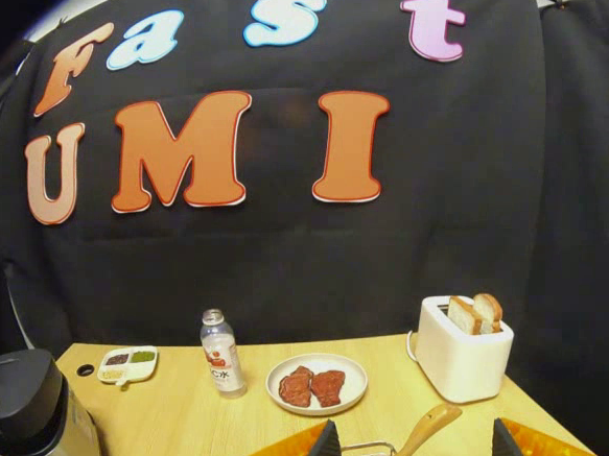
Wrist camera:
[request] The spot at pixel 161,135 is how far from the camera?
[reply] about 74.1 centimetres
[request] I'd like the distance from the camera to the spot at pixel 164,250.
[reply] about 79.4 centimetres
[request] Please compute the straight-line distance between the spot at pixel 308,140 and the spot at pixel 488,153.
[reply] about 45.8 centimetres
